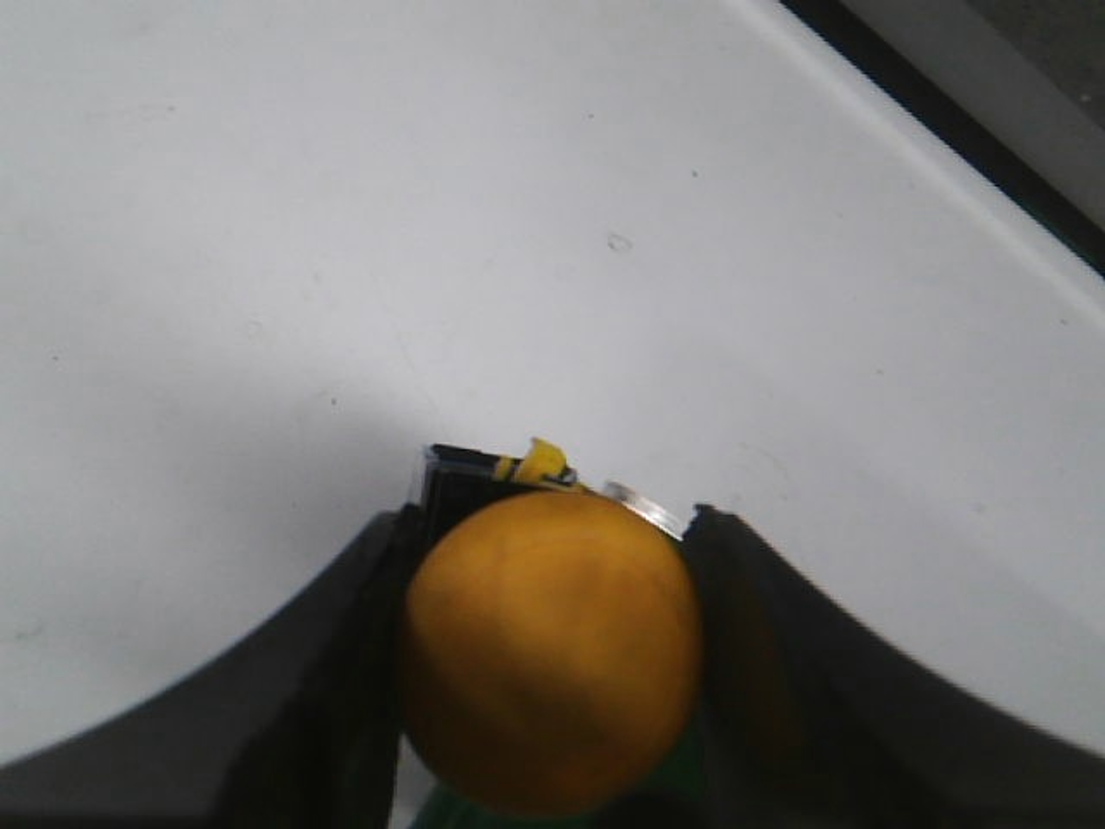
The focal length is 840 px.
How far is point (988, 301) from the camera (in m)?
0.342
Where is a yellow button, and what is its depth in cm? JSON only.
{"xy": [551, 653], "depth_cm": 9.9}
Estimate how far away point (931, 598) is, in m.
0.327
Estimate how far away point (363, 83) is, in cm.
28.1
